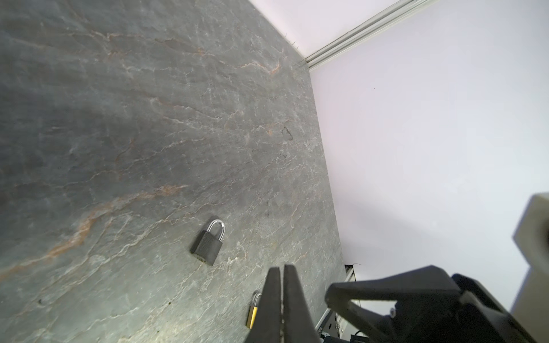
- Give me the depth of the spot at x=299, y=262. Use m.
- About 0.411 metres.
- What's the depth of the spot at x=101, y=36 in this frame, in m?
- About 0.199 metres.
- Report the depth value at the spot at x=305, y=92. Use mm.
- About 632 millimetres.
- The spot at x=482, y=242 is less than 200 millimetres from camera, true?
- No.
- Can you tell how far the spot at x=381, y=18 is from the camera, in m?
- About 0.607 metres.
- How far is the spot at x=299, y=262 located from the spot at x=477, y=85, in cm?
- About 62.2 centimetres.
